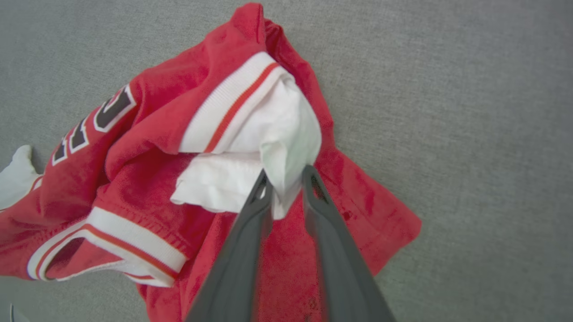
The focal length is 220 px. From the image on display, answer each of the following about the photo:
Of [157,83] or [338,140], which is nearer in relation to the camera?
[157,83]

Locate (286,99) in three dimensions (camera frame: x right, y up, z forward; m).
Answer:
(0.001, 0.025, 0.094)

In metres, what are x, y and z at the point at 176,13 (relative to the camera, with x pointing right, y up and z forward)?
(-0.101, 0.136, 0.200)

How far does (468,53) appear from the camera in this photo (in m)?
0.147

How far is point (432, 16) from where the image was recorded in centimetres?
15.7

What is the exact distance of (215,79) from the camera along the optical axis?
0.319 feet

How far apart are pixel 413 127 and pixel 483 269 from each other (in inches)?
3.68

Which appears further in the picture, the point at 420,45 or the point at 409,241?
the point at 420,45

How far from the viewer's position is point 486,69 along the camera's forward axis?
0.142 m

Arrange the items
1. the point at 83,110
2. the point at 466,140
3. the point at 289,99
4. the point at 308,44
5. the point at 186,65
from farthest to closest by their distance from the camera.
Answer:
the point at 83,110 > the point at 308,44 > the point at 466,140 > the point at 186,65 > the point at 289,99

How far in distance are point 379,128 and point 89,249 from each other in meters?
0.188

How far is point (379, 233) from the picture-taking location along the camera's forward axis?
0.127m

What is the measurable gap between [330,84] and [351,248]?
0.413 feet

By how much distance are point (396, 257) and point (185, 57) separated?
0.170 metres

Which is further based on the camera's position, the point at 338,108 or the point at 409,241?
the point at 338,108

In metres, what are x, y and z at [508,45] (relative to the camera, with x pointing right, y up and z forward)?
(0.158, 0.080, 0.144)

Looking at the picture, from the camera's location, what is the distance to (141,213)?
0.378ft

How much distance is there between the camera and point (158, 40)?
0.196m

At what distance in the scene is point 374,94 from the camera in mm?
150

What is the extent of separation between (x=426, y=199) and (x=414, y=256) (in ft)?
0.116

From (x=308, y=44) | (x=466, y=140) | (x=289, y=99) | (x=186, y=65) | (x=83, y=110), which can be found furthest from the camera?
(x=83, y=110)

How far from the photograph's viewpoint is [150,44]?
19.6 centimetres

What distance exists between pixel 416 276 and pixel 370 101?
114 millimetres
